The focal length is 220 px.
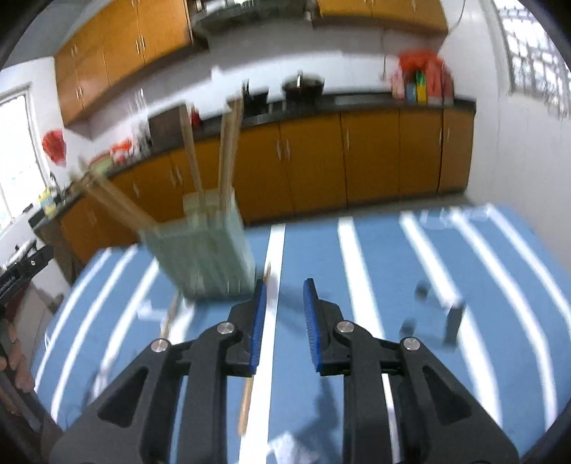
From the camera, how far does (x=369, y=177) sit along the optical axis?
1.410 meters

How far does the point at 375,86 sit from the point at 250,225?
1614 millimetres

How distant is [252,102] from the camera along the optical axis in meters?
1.285

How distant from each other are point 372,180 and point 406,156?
316 millimetres

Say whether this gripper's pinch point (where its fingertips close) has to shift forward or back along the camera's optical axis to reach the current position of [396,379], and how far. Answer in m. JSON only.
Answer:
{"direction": "back", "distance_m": 0.073}

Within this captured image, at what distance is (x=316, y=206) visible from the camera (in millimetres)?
1549

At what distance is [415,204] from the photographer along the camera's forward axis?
1.492 meters

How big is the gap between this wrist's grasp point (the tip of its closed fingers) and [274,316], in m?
0.169

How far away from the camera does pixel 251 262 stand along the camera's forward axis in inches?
12.47

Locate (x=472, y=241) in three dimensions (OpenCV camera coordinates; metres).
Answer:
(0.361, 0.015, 0.305)

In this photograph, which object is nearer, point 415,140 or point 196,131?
point 415,140

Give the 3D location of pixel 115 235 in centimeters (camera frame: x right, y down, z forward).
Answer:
(-146.7, 2.0, 149.4)

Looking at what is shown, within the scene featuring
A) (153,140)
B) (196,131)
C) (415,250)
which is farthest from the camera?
(153,140)

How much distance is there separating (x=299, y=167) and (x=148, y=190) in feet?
3.717

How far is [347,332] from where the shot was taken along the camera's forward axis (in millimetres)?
73

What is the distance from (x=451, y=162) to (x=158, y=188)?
227.5 cm

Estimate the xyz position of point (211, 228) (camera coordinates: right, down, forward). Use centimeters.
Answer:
(-7.9, -0.4, 22.8)

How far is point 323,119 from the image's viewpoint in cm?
119.5

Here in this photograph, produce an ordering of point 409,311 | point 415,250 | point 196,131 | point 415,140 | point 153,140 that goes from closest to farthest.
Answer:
point 409,311, point 415,250, point 415,140, point 196,131, point 153,140

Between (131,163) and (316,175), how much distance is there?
1397 mm

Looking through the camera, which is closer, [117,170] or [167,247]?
[167,247]

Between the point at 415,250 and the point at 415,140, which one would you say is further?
the point at 415,140

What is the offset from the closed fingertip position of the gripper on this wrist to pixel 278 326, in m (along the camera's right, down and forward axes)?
(-0.009, 0.084, 0.137)

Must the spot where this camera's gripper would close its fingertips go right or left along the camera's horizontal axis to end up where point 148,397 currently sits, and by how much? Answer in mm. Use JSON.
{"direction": "left", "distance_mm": 37}

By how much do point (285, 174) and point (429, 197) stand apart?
1220 millimetres

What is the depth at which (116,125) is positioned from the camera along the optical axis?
157.0cm

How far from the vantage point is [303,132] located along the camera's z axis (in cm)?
124.2
